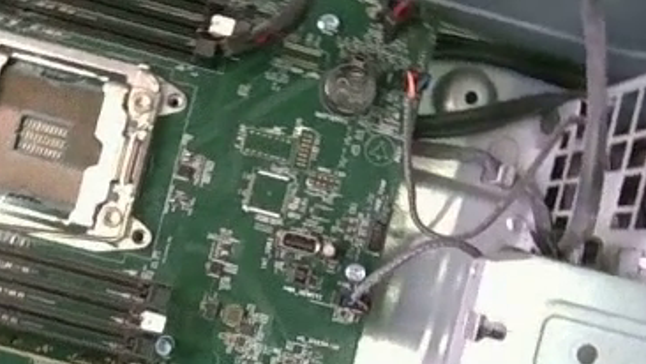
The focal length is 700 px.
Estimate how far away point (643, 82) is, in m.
0.25
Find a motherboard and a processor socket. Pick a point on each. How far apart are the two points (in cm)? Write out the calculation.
Motherboard: pixel (6, 237), depth ≈ 27.7 cm
Processor socket: pixel (41, 129), depth ≈ 27.7 cm
Offset across the image ≈ 4.5 cm
Depth offset = 27.7 − 27.7 = 0.0 cm
Distance = √(offset across the image² + depth offset²) = √(4.5² + 0.0²) = 4.5 cm
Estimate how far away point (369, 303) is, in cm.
27.6
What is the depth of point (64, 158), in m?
0.28
